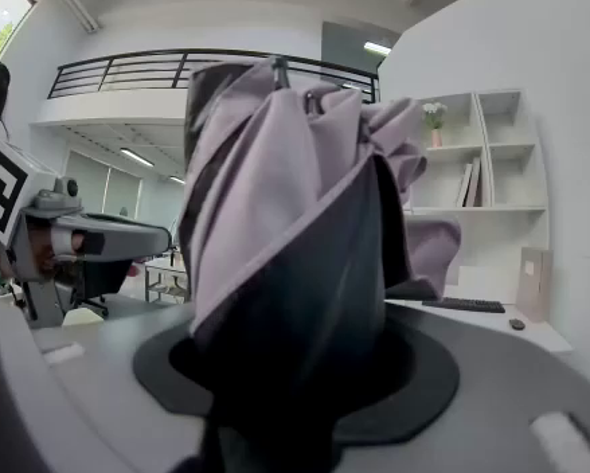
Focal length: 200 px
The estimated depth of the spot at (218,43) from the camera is 219 centimeters.
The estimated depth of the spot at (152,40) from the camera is 206 centimeters.
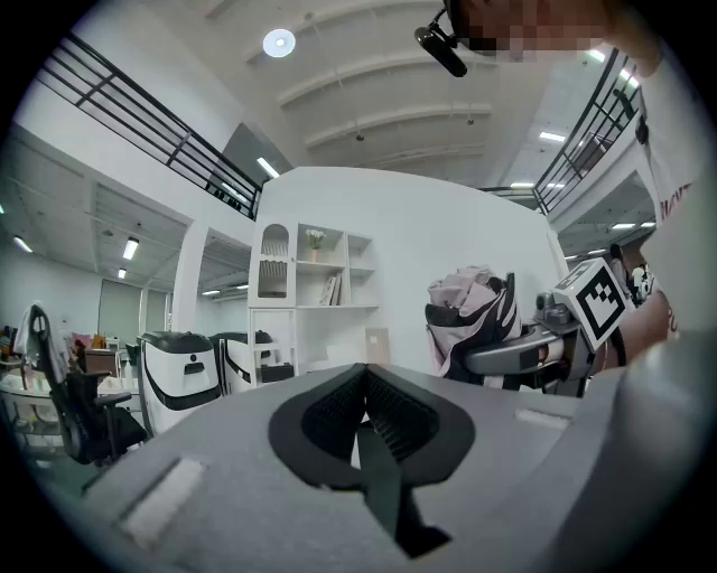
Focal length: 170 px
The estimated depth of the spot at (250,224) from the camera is 224 centimeters.
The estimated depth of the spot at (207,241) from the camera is 209 centimeters.
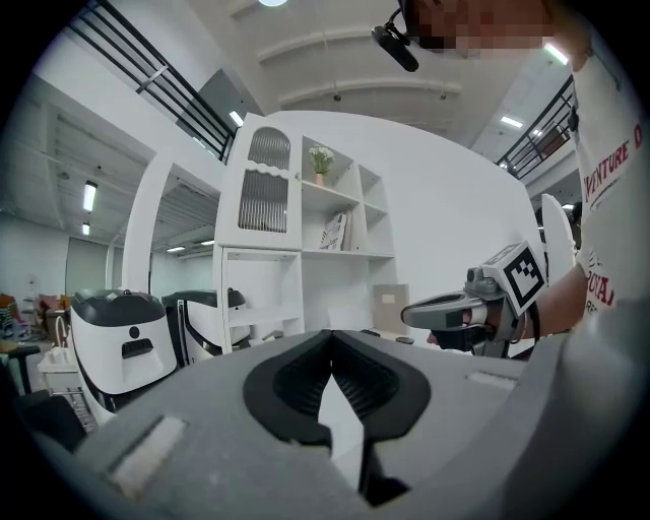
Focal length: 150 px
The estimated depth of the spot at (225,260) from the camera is 44 centimeters.
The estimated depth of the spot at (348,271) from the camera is 116 centimeters.
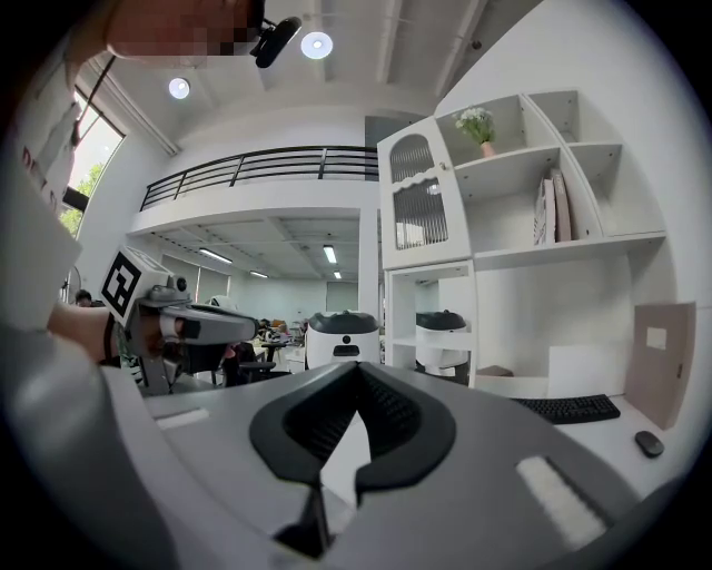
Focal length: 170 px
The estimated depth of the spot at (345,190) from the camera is 202 centimeters.
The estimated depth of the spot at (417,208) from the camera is 53 centimeters.
